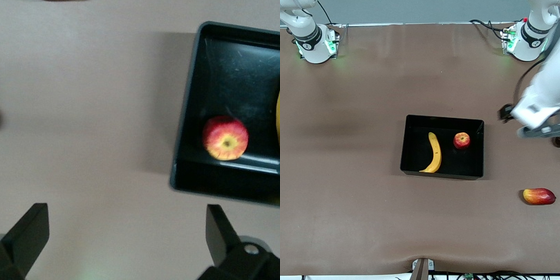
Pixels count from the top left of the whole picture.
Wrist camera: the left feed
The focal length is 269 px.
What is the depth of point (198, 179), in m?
0.433
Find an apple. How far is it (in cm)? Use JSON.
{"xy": [225, 138], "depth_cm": 40.8}
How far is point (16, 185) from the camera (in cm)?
53.5
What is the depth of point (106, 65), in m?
0.458
